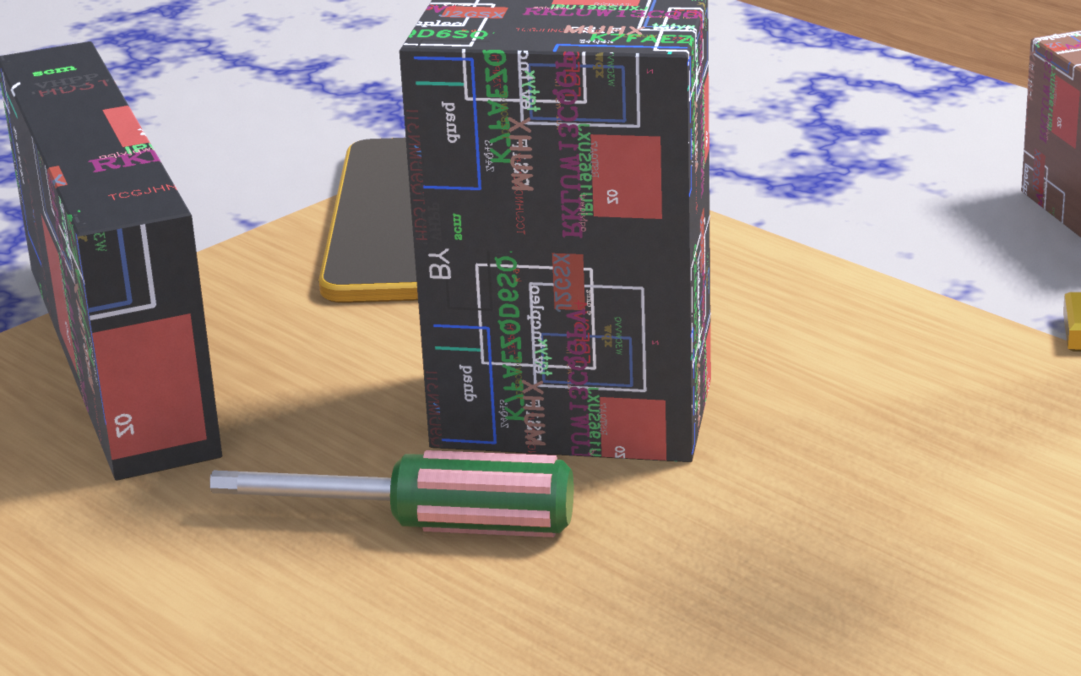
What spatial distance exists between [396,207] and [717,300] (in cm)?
15.7

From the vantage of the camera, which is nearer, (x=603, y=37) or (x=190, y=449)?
(x=603, y=37)

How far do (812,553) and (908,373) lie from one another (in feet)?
0.42

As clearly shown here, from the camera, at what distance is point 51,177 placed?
790 millimetres

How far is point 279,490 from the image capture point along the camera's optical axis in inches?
29.78

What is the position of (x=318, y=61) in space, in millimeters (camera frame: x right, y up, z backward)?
(-114, 143, -1153)

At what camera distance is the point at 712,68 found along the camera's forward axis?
1.12 m

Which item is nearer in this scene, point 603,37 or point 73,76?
point 603,37

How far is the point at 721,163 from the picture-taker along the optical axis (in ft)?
3.33

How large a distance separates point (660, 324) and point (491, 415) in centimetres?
7.2

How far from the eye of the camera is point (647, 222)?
74.5 cm

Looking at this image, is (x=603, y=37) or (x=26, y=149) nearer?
(x=603, y=37)

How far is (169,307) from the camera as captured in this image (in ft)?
2.52

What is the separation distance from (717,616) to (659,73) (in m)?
0.17

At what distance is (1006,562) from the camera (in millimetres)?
724

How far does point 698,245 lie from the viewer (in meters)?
0.77

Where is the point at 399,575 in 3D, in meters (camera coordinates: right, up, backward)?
(-0.046, -0.078, -0.732)
